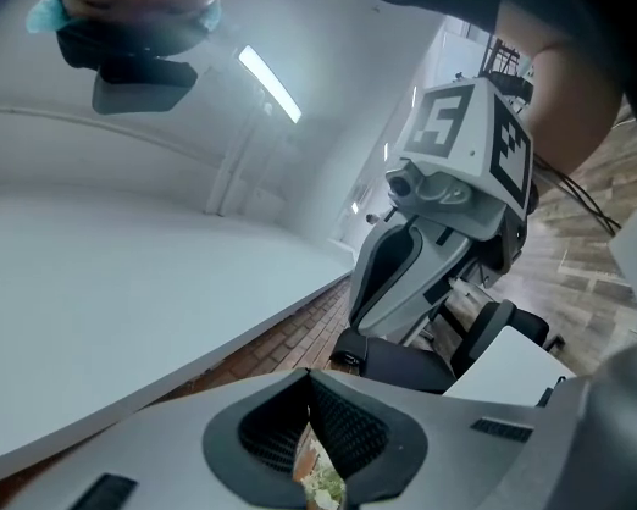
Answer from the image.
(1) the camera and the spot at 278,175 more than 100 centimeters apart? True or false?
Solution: True
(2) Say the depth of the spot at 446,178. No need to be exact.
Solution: 11 centimeters
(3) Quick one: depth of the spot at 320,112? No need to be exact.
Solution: 301 centimeters
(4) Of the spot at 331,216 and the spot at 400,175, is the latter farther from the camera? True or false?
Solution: False
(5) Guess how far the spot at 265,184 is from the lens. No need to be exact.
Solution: 276 centimeters
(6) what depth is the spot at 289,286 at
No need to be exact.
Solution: 110 centimeters
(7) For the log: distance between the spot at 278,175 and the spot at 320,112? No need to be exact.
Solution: 146 centimeters
